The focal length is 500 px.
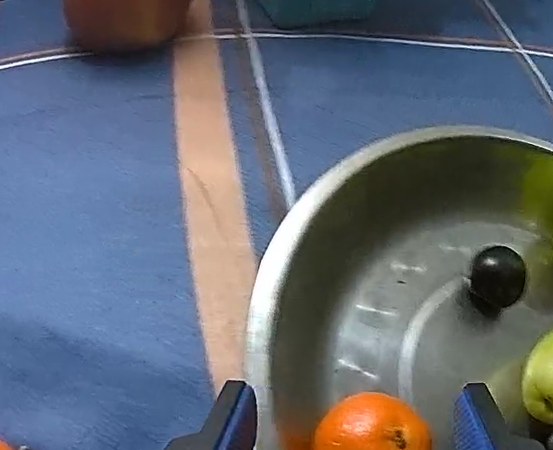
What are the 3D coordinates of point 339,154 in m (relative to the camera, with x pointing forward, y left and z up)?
(0.244, -0.031, 0.035)

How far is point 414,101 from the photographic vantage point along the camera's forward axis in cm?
27.7

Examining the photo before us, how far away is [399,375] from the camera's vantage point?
0.626 ft

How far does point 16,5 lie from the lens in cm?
30.1

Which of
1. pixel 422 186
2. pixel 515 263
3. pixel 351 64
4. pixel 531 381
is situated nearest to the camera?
pixel 531 381

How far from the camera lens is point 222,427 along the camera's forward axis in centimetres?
9.9

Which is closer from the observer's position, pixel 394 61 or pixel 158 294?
pixel 158 294

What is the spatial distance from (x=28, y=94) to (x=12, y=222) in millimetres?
85

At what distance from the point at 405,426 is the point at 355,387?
40 mm

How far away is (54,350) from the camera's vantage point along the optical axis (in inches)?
6.99

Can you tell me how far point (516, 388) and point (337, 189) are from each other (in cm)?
11.6

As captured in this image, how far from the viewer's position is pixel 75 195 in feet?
0.706

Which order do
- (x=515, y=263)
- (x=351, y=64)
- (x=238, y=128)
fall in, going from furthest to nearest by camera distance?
(x=351, y=64) → (x=238, y=128) → (x=515, y=263)

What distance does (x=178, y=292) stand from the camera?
19.6cm

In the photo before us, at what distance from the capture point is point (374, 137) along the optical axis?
0.835ft

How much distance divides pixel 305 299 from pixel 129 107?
0.139 metres

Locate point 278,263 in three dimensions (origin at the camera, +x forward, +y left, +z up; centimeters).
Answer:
(17.5, -0.1, -1.3)

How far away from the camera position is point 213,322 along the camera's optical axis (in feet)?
0.628

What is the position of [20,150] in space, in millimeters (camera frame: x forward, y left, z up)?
(228, 130, 39)

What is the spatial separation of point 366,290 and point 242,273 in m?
0.053

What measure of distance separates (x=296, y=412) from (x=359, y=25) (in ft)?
0.830

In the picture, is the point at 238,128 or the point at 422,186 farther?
the point at 238,128

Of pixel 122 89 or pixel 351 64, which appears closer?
pixel 122 89
